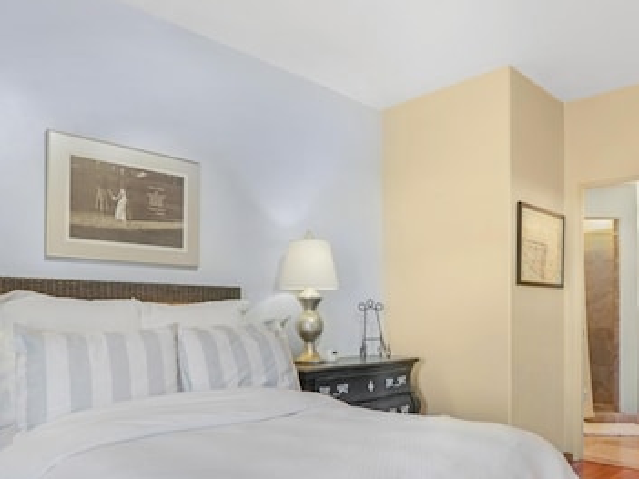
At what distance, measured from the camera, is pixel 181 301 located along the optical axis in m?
3.04

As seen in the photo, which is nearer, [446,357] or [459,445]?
[459,445]

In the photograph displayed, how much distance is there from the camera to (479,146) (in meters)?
3.91

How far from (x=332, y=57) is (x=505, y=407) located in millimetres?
2497

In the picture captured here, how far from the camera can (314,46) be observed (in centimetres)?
355

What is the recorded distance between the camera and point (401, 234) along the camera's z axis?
171 inches

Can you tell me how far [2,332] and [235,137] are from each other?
5.79 ft

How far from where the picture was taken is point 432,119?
424 cm

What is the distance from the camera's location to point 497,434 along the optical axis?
1.80 meters

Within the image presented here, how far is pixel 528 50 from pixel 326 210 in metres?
1.64

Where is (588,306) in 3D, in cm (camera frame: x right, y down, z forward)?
(289, 72, 592)

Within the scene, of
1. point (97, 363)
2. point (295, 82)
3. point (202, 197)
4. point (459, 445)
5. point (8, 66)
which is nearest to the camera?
point (459, 445)

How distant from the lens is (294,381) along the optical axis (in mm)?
2663

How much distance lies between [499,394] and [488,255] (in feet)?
3.02

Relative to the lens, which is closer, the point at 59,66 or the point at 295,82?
the point at 59,66

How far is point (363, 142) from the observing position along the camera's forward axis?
14.5 ft

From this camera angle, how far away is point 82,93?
289 cm

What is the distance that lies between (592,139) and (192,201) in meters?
3.03

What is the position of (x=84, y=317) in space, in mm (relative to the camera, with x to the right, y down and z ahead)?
(-972, 332, 2407)

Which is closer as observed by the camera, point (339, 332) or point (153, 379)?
point (153, 379)

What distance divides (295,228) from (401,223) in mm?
946

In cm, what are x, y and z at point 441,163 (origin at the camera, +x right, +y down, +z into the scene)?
(89, -54, 415)

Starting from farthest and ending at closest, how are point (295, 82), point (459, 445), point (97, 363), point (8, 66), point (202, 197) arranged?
point (295, 82), point (202, 197), point (8, 66), point (97, 363), point (459, 445)
